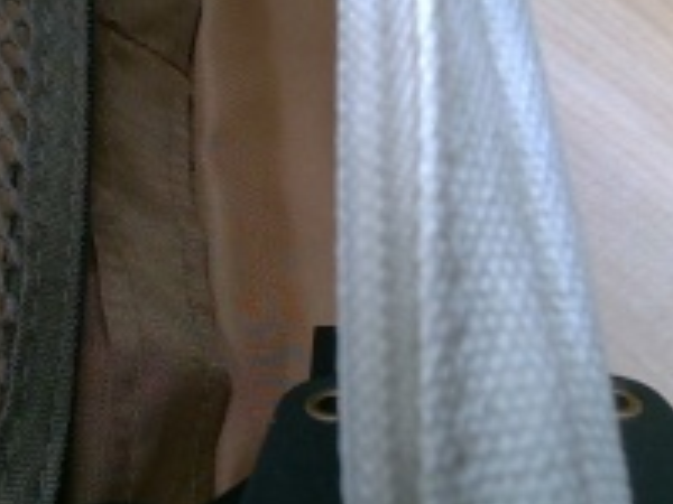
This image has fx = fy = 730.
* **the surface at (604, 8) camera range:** 209 millimeters
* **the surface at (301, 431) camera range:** 77 millimeters
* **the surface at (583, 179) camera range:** 194 millimeters
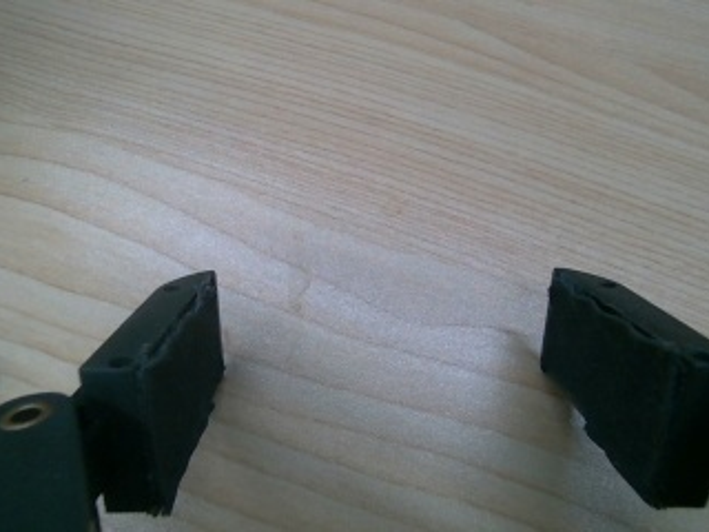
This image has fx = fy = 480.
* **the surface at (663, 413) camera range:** 63 millimeters
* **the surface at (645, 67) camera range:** 157 millimeters
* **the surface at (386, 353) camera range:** 106 millimeters
